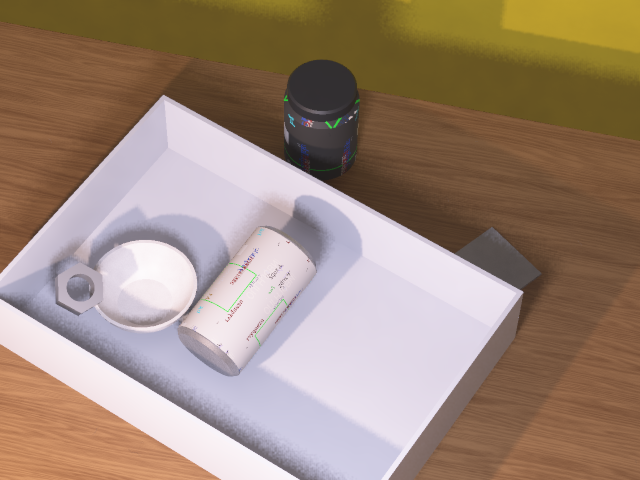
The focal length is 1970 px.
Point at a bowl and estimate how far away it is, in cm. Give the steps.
Pixel: (145, 286)
Edge pixels: (103, 286), (196, 286)
Size in pixels = 196 - 103 = 93 px
True size ≈ 8.5 cm
Distance = focal length · true size / size in pixels = 1970 · 8.5 / 93 = 180.1 cm
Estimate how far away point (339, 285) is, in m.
1.767
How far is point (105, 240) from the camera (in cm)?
179.0
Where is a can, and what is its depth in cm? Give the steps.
Pixel: (247, 300)
Edge pixels: (200, 360), (295, 240)
Size in pixels = √((295 - 200)² + (360 - 240)²) = 153 px
True size ≈ 13.2 cm
Distance = focal length · true size / size in pixels = 1970 · 13.2 / 153 = 170.0 cm
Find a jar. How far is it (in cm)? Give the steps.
Pixel: (321, 119)
Edge pixels: (321, 59), (321, 179)
Size in pixels = 179 - 59 = 120 px
True size ≈ 11.5 cm
Distance = focal length · true size / size in pixels = 1970 · 11.5 / 120 = 188.8 cm
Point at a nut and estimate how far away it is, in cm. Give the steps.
Pixel: (90, 278)
Edge pixels: (56, 302), (102, 275)
Size in pixels = √((102 - 56)² + (302 - 275)²) = 53 px
True size ≈ 4.7 cm
Distance = focal length · true size / size in pixels = 1970 · 4.7 / 53 = 174.7 cm
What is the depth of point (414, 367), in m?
1.720
